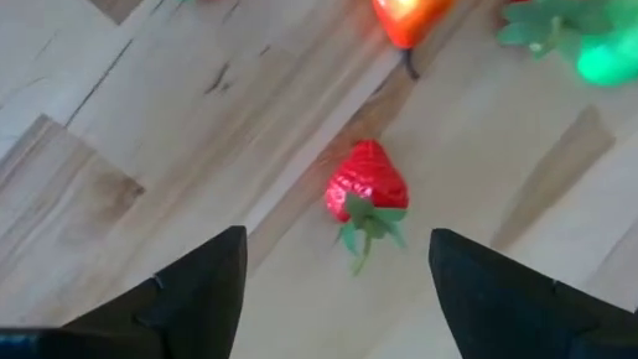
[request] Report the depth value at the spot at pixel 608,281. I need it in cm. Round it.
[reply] 25 cm
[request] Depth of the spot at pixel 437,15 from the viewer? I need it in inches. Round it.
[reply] 6 in
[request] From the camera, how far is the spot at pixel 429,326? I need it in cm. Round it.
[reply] 21 cm
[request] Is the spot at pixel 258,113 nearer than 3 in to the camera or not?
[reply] nope
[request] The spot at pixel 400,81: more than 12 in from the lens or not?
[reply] nope
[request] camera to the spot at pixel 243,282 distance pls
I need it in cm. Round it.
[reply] 10 cm
